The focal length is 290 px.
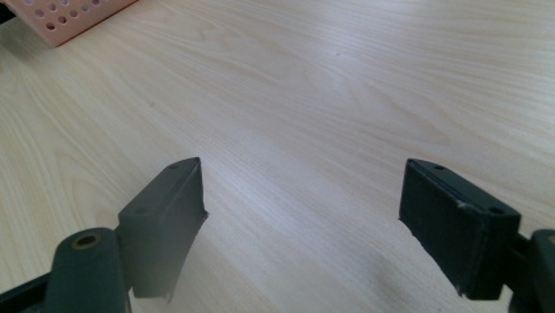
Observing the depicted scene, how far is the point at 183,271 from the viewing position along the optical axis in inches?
5.98

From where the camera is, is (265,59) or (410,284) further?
(265,59)

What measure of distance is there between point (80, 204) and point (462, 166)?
241 millimetres

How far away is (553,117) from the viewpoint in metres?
0.17

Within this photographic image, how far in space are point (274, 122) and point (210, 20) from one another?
184 mm

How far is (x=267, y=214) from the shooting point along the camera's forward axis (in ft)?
0.54

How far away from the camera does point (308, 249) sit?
14.7 centimetres

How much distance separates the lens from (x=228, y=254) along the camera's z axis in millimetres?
153

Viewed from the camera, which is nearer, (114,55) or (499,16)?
(499,16)

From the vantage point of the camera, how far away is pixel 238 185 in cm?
17.9

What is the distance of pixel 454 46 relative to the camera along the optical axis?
0.712 ft

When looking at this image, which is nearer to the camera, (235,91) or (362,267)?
(362,267)

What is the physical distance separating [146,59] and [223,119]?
0.14 meters

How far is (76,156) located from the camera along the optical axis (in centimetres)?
22.3

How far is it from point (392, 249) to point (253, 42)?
21.9cm

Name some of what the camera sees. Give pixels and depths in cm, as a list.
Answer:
- pink basket (71, 16): 34.7 cm

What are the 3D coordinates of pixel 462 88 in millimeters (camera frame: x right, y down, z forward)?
(125, -46, 192)

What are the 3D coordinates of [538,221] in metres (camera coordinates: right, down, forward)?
(0.124, 0.031, 0.135)
